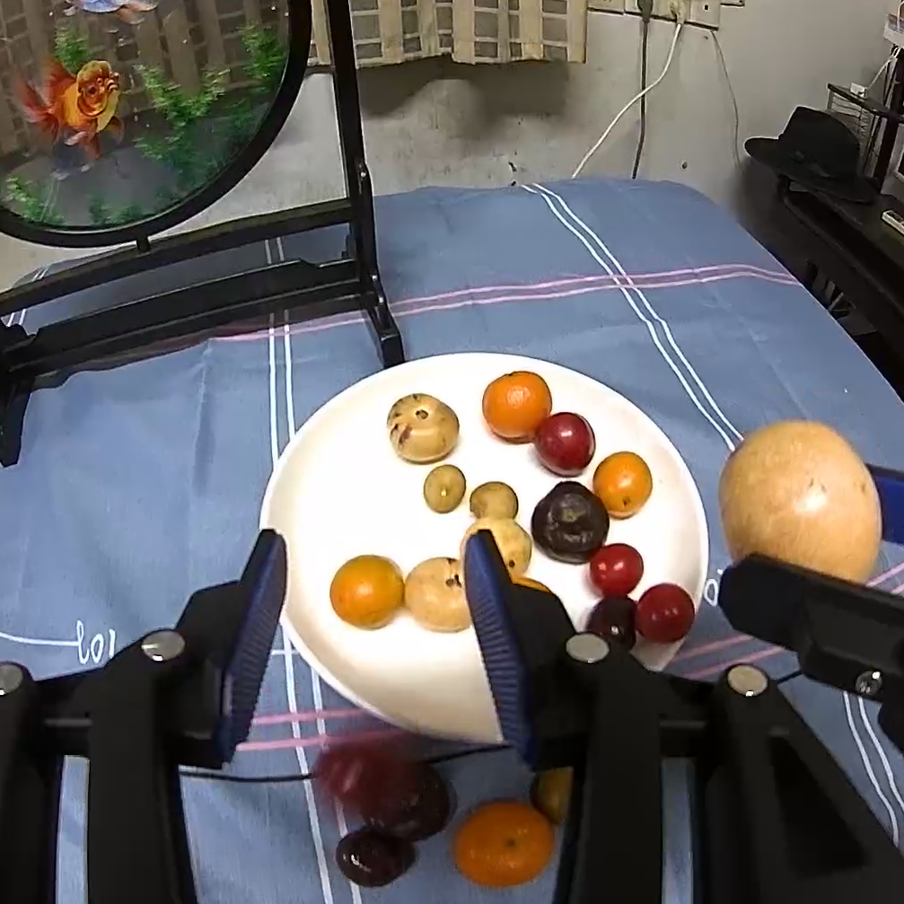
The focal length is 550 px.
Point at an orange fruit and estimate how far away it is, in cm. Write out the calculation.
Position in the image: (519, 397)
Edges: (517, 371), (517, 442)
Span in the image = 442 - 371 = 71 px
True span ~ 4.5 cm
Depth = focal length * true span / span in the image = 550 * 4.5 / 71 = 34.9 cm
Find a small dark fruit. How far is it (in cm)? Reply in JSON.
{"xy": [569, 519], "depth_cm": 28.8}
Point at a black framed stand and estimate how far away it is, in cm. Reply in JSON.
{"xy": [15, 361], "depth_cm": 41.7}
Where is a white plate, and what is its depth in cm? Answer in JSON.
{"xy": [339, 495], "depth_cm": 33.3}
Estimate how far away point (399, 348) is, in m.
0.425
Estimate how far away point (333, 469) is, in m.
0.341
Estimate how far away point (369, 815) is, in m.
0.201
